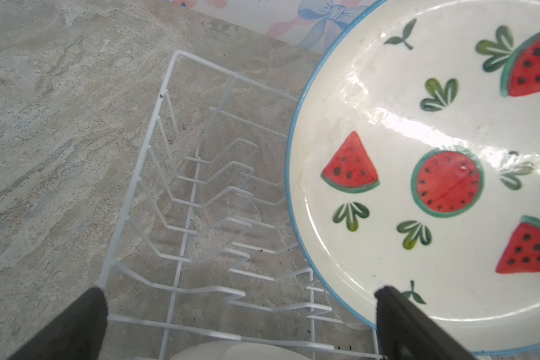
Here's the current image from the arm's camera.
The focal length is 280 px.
Is the dish rack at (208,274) to the gripper's left or to its right? Answer: left
Report the horizontal and vertical correction that brings the gripper in line with the white plate at (529,105). Answer: right: 16.1 cm and up: 3.6 cm
How far must the end effector move forward until its tips are level with the white plate at (529,105)? Answer: 8.3 cm
